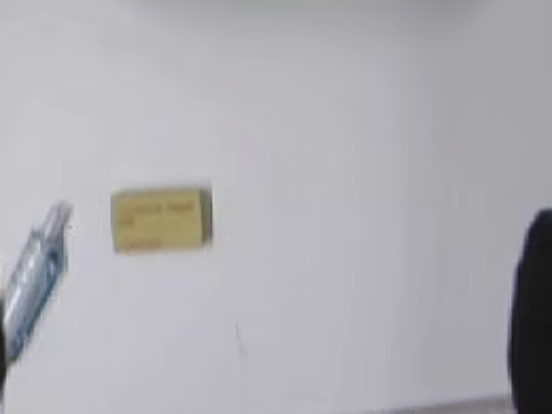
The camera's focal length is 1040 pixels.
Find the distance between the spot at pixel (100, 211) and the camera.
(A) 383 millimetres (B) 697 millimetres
(A)
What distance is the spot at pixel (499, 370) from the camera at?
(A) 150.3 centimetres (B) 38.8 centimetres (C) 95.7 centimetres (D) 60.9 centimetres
(B)
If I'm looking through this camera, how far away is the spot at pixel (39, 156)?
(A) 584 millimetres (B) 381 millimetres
(B)
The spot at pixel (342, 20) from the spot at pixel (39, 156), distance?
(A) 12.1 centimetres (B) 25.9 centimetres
(A)
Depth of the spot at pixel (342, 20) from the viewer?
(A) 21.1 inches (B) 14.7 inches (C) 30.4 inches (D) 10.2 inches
(B)
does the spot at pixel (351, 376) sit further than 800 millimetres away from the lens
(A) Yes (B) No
(B)
